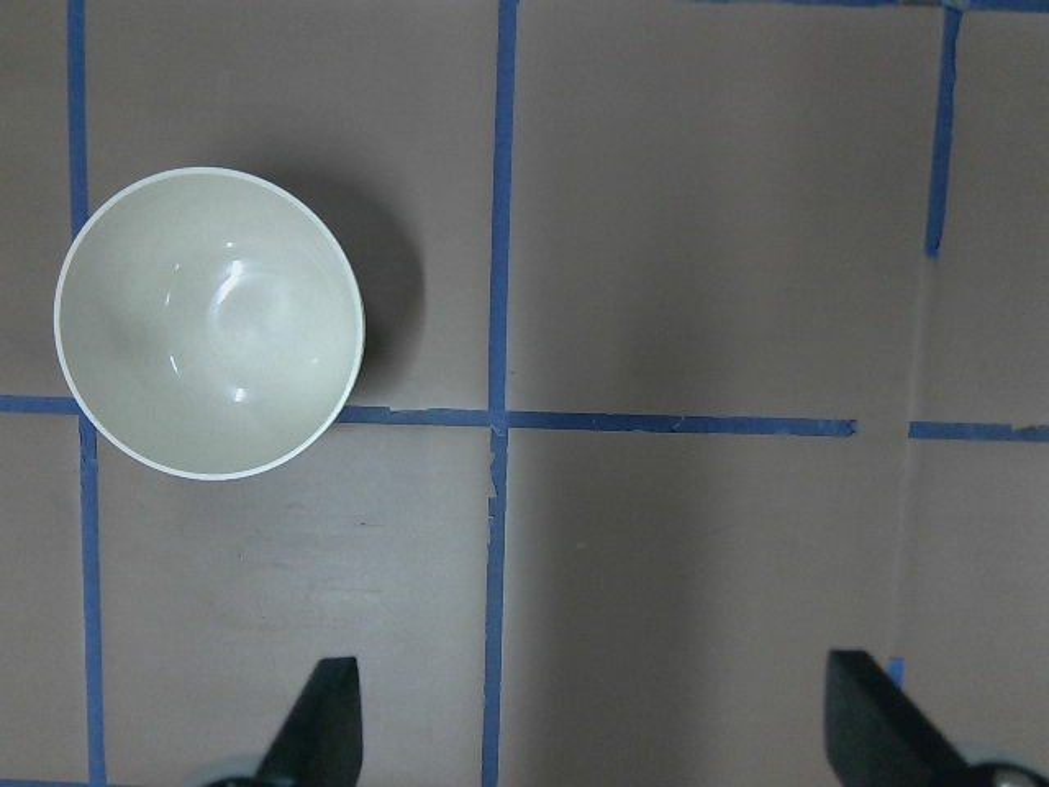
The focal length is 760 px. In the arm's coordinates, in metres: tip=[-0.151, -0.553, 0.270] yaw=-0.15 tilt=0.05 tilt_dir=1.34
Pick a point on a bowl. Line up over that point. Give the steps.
Bowl: at (208, 310)
Going straight down, the gripper lands at: (552, 464)
Error right in the image ≈ -0.195 m
Error up in the image ≈ 0.093 m
Image right, in the arm's axes = (cos(yaw), sin(yaw)) = (cos(-0.15), sin(-0.15)) = (0.989, -0.149)
Image up, in the arm's axes = (-sin(yaw), cos(yaw)) = (0.149, 0.989)
Move = error right × image right + error up × image up = -0.195 × (0.989, -0.149) + 0.093 × (0.149, 0.989) = (-0.179, 0.121) m
Goal = tip + move = (-0.151, -0.553) + (-0.179, 0.121) = (-0.330, -0.432) m
Distance to move = √((-0.179)² + 0.121²) = 0.216 m
Lined up already (within 0.02 m)? 0.216 ≥ 0.02, so no
